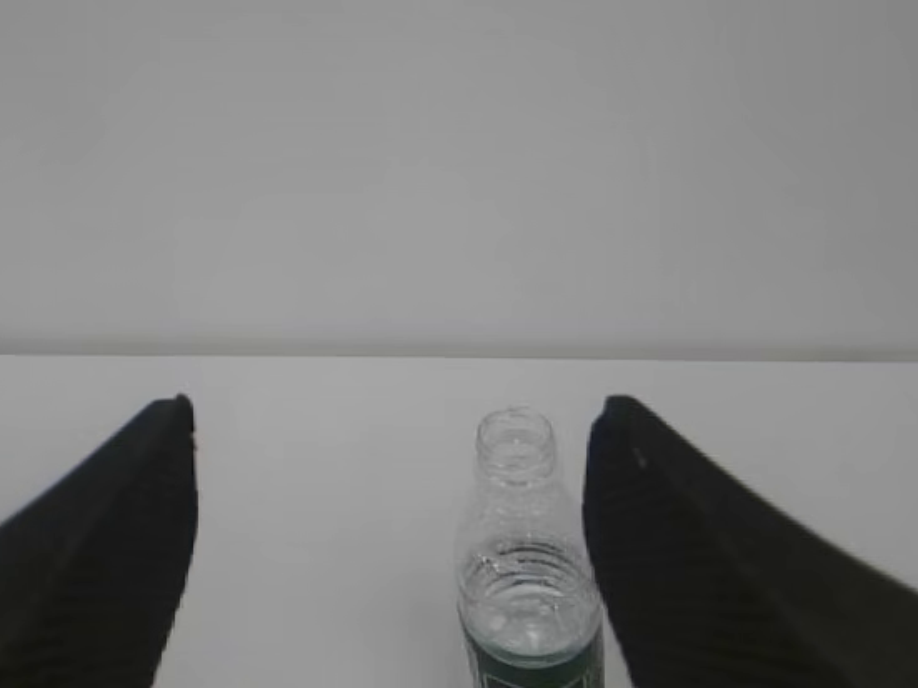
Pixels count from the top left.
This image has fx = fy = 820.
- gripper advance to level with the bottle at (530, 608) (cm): 12.7
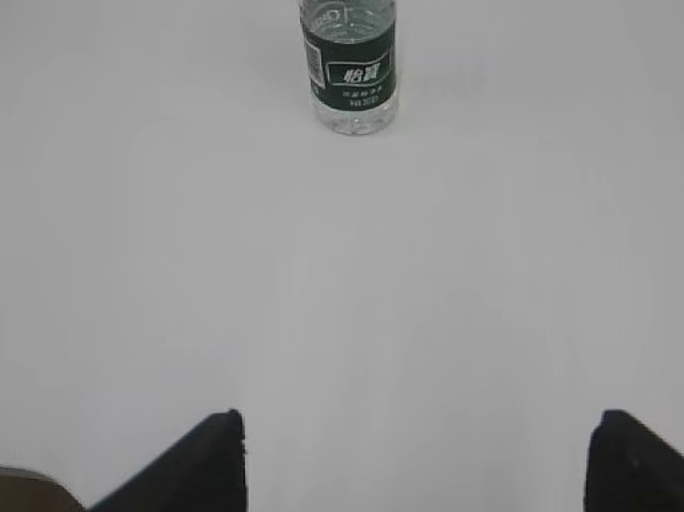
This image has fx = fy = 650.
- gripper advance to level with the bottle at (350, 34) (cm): 31.9
